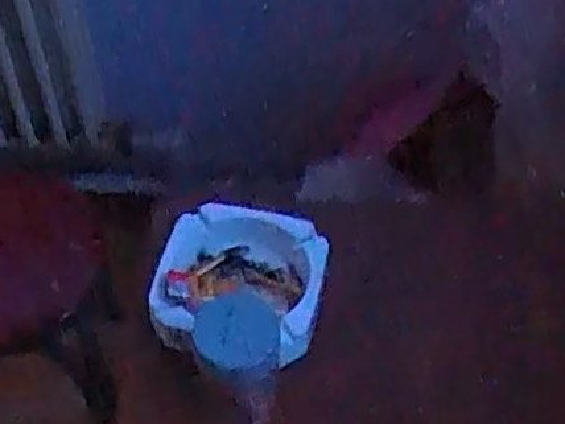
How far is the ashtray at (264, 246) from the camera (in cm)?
57.4
